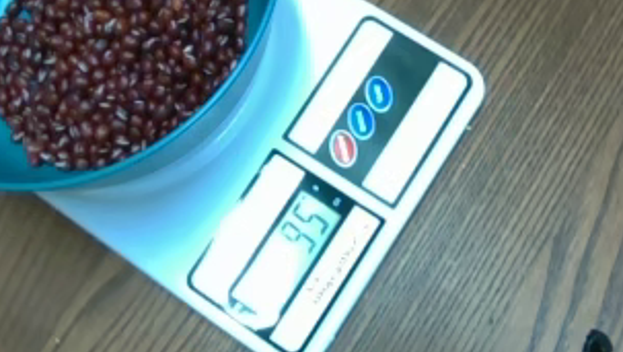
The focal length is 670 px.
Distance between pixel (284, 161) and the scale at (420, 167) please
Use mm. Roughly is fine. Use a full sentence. From pixel (284, 161) to the scale at (420, 167) it is 57 mm.
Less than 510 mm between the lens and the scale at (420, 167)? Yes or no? Yes.
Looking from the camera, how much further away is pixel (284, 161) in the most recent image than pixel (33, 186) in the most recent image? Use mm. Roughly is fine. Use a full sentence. Compared with pixel (33, 186) in the most recent image, pixel (284, 161) in the most recent image is farther from the lens by 83 mm.
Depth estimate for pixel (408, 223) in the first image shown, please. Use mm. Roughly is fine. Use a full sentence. Pixel (408, 223) in the first image shown lies at roughly 293 mm from the camera.
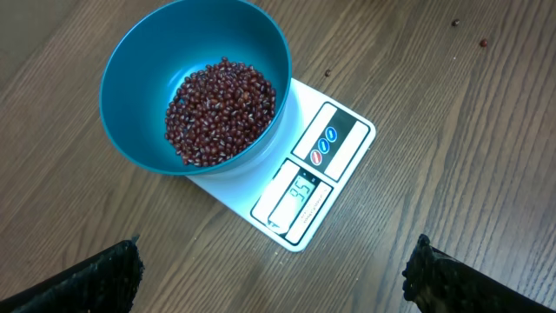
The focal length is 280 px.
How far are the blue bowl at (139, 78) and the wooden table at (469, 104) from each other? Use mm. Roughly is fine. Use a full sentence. The distance separating the blue bowl at (139, 78) and the wooden table at (469, 104) is roughly 338 mm.
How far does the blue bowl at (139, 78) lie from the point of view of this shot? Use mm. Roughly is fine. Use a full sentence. The camera sees the blue bowl at (139, 78) at a depth of 275 mm.
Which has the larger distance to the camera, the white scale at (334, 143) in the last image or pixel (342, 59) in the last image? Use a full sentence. Comparing pixel (342, 59) in the last image and the white scale at (334, 143) in the last image, the more distant object is pixel (342, 59) in the last image.
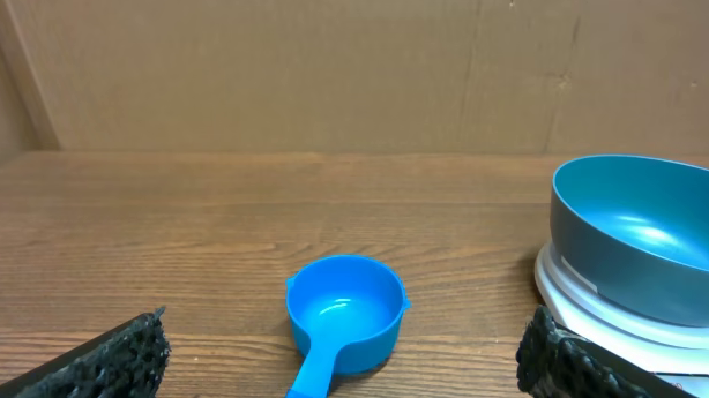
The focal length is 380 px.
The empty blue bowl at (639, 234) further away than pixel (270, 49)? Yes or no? No.
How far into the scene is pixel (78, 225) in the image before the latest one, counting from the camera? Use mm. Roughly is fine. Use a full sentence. In camera coordinates, pixel (78, 225) in the image before the latest one has a depth of 320 mm.
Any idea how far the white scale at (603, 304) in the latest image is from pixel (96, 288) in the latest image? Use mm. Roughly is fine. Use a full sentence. Measured in 3D, the distance from the white scale at (603, 304) in the latest image to pixel (96, 288) in the latest image is 424 mm.
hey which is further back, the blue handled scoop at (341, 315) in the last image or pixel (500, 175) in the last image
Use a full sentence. Of the blue handled scoop at (341, 315) in the last image and pixel (500, 175) in the last image, the one with the larger depth is pixel (500, 175) in the last image.
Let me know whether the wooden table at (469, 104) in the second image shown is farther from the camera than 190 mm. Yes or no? Yes.
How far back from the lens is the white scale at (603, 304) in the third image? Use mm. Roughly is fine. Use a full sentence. Seen from the camera, the white scale at (603, 304) in the third image lies at a depth of 272 mm.
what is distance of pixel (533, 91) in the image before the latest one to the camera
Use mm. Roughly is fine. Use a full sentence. In camera coordinates, pixel (533, 91) in the image before the latest one has a depth of 287 mm.
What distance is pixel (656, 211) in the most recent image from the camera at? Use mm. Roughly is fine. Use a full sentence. Measured from the camera, pixel (656, 211) in the most recent image is 344 mm away.
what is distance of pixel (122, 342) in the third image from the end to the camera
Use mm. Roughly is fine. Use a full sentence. The photo places pixel (122, 342) in the third image from the end at a depth of 288 mm.
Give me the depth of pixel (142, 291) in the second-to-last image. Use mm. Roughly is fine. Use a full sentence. Looking through the camera, pixel (142, 291) in the second-to-last image is about 288 mm away.
